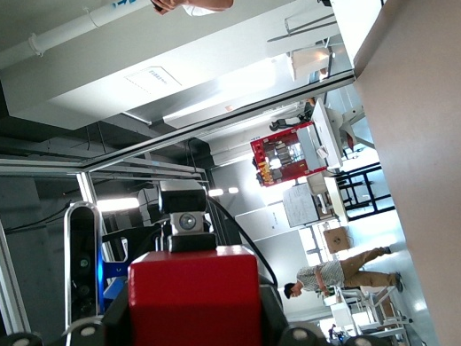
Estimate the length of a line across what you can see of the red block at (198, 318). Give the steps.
Real size ~ 5.0 cm
Endpoints: (132, 321), (259, 316)
Apparent size = sqrt((259 - 132)**2 + (321 - 316)**2) = 127 px
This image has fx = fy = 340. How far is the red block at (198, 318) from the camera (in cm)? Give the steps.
Distance from the camera = focal length * real size / apparent size = 340 * 5.0 / 127 = 13.4 cm
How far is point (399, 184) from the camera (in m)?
1.148
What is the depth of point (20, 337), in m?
0.107
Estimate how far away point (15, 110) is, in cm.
314.5
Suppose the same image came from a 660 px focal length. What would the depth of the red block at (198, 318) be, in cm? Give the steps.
Distance from the camera = focal length * real size / apparent size = 660 * 5.0 / 127 = 26.0 cm
